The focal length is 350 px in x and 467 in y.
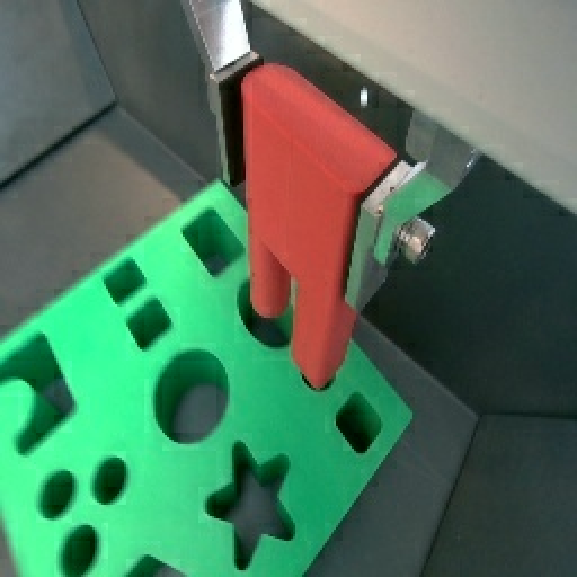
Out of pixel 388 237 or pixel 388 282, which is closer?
pixel 388 237

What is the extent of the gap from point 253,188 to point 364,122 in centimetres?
15.4

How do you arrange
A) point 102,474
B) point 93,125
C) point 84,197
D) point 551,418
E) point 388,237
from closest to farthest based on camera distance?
point 388,237
point 102,474
point 551,418
point 84,197
point 93,125

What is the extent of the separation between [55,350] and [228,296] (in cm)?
13.1

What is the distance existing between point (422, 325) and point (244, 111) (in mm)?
227

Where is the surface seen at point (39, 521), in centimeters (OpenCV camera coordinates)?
(-14.6, 10.6, 21.0)

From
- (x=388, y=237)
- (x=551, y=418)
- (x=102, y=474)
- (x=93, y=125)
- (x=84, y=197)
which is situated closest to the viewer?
(x=388, y=237)

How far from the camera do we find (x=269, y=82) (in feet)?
0.418

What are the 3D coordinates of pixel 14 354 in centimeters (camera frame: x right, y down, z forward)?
(-19.8, 3.7, 25.8)

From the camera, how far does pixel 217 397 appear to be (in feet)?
0.966

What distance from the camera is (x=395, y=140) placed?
0.835 ft

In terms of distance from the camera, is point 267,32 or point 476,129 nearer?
point 476,129

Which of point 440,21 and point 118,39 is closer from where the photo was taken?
point 440,21

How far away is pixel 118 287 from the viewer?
29.9 cm

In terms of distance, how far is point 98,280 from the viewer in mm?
284

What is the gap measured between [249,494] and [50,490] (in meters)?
0.132

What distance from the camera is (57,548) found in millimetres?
205

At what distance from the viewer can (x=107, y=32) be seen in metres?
0.416

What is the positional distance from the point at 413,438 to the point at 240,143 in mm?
234

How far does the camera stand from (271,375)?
10.05 inches

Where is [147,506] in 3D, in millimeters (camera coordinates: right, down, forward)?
(-83, 101, 216)

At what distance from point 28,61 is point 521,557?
22.66 inches

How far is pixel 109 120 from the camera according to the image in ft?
1.451
